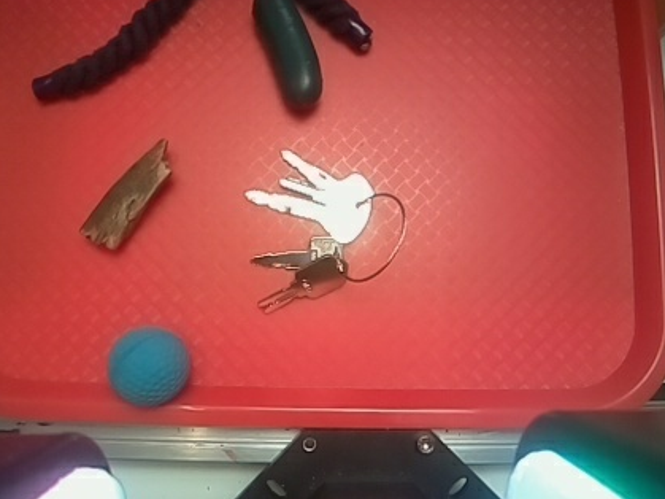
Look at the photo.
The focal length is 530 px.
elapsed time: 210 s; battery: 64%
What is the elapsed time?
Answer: The elapsed time is 210 seconds.
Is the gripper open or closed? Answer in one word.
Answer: Open
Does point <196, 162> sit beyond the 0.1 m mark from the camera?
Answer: yes
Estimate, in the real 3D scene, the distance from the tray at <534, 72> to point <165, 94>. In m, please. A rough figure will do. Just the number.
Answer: 0.22
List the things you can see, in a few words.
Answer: Keys, blue ball, brown stick-like piece, dark green cucumber-like object, dark twisted object, red tray
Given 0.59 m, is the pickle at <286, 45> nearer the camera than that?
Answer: yes
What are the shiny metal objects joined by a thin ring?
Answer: They are a bunch of keys on a key ring.
